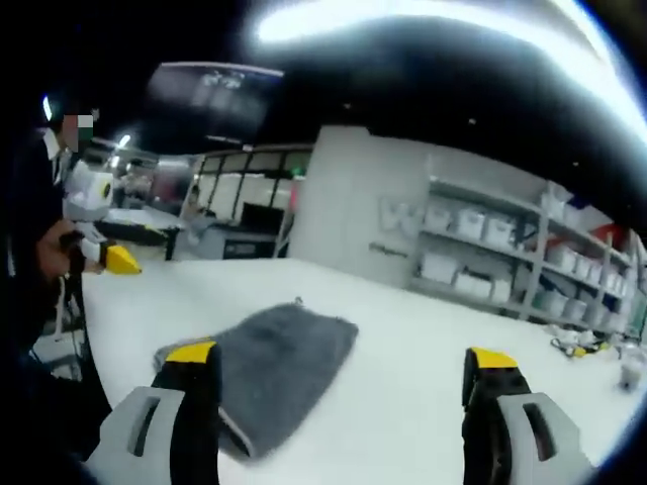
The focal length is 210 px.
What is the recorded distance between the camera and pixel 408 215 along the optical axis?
293.2 cm

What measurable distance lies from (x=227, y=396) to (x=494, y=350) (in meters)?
0.670

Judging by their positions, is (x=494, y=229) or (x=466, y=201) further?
(x=466, y=201)

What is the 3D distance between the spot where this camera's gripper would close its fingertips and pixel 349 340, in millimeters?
278

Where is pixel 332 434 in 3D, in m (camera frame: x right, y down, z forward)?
(-0.005, 0.203, 0.174)

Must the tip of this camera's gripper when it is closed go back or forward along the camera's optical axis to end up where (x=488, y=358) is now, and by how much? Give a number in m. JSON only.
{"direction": "back", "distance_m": 0.053}

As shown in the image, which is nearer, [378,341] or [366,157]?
[378,341]

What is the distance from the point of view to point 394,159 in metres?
2.953

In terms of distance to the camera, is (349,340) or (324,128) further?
(324,128)

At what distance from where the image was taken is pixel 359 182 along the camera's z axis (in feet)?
10.231

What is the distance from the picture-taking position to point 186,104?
1.654ft

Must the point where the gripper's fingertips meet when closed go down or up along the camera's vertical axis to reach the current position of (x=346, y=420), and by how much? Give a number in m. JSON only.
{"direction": "down", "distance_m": 0.149}

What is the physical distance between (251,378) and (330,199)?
3.179 meters

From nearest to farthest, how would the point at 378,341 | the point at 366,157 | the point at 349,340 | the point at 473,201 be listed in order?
the point at 349,340
the point at 378,341
the point at 473,201
the point at 366,157

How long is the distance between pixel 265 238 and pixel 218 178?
10.551ft

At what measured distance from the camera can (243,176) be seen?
4449mm

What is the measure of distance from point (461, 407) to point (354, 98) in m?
3.378

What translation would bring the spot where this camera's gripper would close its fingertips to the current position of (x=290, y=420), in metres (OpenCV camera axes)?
(-0.059, 0.120, 0.040)

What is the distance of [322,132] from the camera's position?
325.3 cm

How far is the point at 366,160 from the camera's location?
3075mm

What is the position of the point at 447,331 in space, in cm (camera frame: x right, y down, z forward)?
(35.3, 25.4, 58.6)

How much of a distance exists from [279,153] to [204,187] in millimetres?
2474

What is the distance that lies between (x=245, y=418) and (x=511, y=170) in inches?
151.14

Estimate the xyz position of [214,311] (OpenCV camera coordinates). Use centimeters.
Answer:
(-26.1, 12.7, 39.4)

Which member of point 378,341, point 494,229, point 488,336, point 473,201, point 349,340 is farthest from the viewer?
point 473,201

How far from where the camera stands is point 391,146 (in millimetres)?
2949

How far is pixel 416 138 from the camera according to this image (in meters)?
2.791
